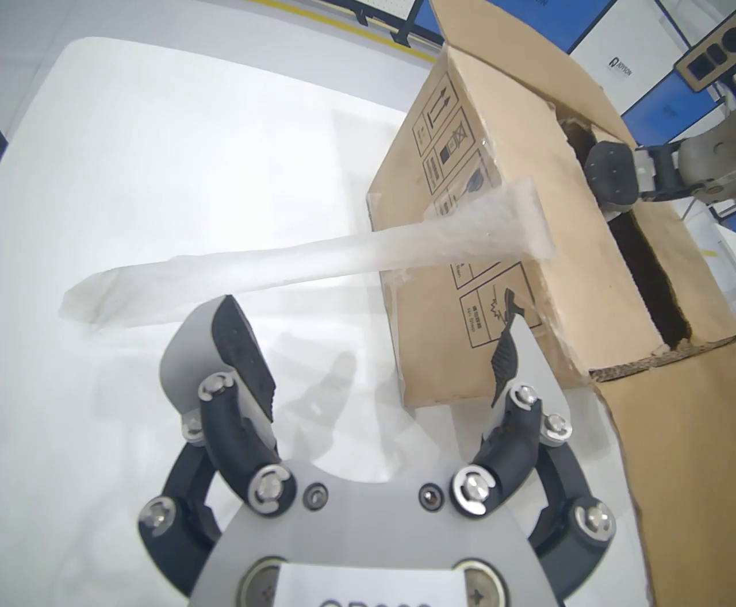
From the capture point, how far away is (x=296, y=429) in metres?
0.20

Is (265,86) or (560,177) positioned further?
(265,86)

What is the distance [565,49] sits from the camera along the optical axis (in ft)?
6.74

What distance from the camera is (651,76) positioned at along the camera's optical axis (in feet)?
7.42

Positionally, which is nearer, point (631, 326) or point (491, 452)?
point (491, 452)

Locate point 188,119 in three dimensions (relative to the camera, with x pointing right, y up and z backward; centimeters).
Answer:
(-19.1, 18.9, -26.7)

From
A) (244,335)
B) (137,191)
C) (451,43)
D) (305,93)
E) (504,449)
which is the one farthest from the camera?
(305,93)

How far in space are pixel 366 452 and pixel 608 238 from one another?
0.758 feet

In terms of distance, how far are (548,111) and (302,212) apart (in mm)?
234

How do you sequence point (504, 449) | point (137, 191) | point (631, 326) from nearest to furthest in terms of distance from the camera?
1. point (504, 449)
2. point (631, 326)
3. point (137, 191)

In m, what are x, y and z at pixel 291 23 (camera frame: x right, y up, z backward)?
(-0.486, 1.615, -1.475)

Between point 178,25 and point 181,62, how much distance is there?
1.52m

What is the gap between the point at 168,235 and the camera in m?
0.22

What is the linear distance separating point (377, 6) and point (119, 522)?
2596mm

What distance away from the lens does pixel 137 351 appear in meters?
0.18

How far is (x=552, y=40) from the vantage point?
6.510ft

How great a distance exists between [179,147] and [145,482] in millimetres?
280

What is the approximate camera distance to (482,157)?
0.523ft

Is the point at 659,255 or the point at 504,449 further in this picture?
the point at 659,255

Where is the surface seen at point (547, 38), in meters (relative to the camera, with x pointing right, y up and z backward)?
(1.356, 2.098, -1.966)

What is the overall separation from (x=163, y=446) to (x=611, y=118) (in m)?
0.53

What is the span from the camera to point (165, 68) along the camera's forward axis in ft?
0.92

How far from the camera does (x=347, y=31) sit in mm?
1655
